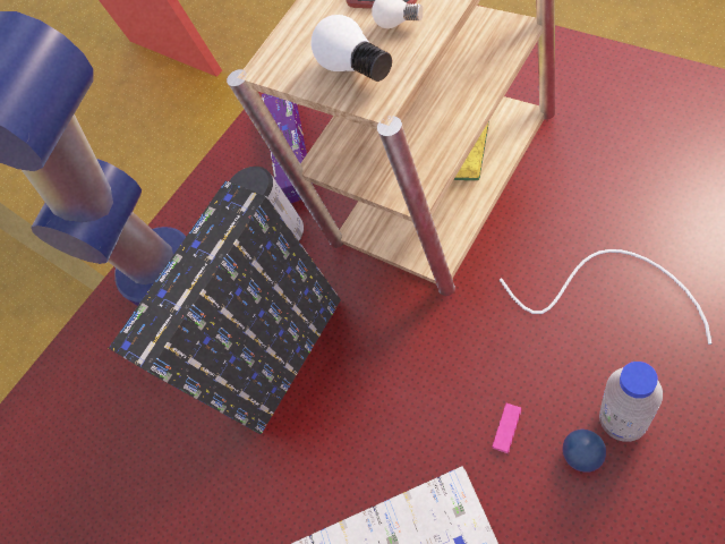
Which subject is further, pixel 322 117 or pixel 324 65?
pixel 322 117

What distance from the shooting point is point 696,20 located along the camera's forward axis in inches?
79.19

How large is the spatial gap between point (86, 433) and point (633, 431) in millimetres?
677

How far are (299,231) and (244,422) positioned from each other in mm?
279

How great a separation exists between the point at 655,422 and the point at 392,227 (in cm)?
39.1

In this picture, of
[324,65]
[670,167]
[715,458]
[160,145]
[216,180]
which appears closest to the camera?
[324,65]

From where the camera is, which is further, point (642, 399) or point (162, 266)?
point (162, 266)

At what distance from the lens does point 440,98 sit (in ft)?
2.38

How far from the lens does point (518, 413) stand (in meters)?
0.70

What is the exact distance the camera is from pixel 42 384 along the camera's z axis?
0.90 m

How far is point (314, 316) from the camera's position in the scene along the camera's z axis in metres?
0.79

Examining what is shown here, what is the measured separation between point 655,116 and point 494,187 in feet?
0.76

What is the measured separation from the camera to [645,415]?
0.58 meters

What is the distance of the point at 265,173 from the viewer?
2.634 ft

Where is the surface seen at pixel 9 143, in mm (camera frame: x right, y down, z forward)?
(-298, -109, 533)

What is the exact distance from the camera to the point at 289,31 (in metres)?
0.61

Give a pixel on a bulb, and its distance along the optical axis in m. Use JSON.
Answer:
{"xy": [348, 49], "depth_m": 0.526}

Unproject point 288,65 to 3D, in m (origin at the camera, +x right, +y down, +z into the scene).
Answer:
(-0.069, -0.193, 0.589)

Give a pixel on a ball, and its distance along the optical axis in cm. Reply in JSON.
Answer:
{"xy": [583, 450], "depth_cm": 63.2}
